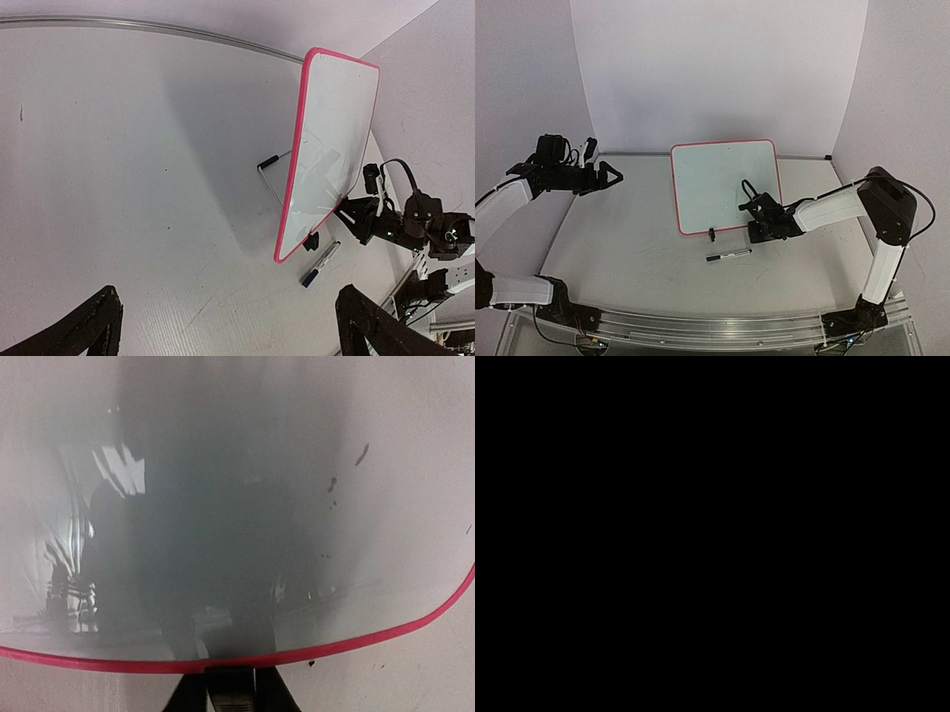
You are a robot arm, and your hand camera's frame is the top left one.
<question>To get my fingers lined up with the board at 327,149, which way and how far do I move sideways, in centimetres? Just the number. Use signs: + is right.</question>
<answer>12.3</answer>
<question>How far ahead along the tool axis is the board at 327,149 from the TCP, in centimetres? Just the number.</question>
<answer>23.1</answer>
